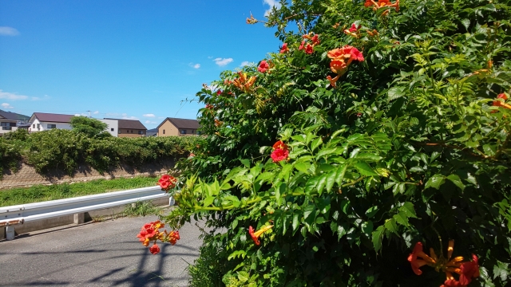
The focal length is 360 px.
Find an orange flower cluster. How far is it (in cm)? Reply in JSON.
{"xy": [156, 235], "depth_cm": 145.7}
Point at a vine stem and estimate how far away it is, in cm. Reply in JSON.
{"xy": [267, 197], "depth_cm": 135.3}
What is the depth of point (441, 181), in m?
1.311
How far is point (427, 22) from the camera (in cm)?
143.2
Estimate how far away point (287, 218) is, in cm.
134.4
